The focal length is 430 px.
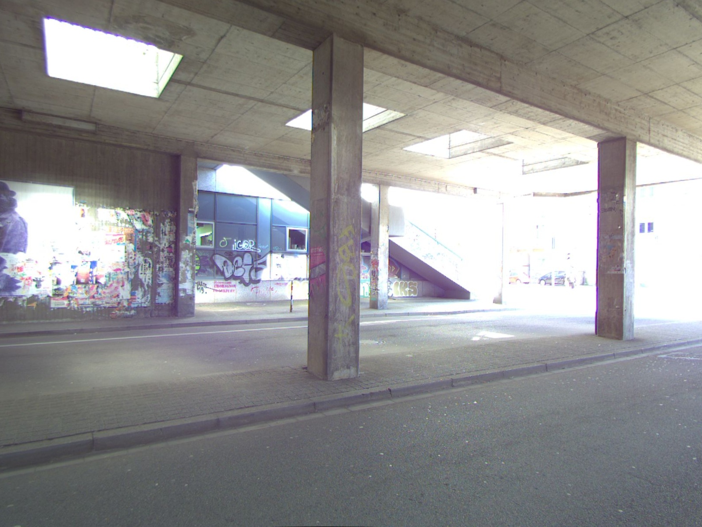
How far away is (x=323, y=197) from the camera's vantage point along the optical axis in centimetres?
520

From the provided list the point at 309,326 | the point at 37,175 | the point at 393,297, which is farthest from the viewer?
the point at 393,297

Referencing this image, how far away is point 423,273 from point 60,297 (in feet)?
51.4

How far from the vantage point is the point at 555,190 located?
65.2 ft

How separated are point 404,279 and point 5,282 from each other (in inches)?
629

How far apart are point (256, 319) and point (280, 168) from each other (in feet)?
16.4

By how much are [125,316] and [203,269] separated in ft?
16.5

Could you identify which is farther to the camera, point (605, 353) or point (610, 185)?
point (610, 185)

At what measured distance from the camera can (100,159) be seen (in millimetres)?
11017

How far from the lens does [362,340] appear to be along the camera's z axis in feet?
28.2

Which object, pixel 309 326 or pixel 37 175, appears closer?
pixel 309 326

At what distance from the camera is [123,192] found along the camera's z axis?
37.1 ft

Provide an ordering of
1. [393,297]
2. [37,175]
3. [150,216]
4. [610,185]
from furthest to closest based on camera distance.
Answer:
[393,297] → [150,216] → [37,175] → [610,185]

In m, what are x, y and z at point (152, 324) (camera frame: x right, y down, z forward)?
(-4.98, 1.47, 10.56)

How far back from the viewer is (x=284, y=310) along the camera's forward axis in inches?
534

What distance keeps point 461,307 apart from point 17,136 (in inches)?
586

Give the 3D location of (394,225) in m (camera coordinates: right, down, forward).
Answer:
(1.69, -1.46, 17.26)

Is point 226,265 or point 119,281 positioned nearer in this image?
point 119,281

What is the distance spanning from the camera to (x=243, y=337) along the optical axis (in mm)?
8751

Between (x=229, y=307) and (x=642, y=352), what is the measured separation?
11.0 meters

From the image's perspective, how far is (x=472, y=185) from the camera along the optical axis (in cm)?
1888

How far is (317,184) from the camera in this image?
5325mm

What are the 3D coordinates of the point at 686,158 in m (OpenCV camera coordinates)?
(8.41, -2.52, 11.34)
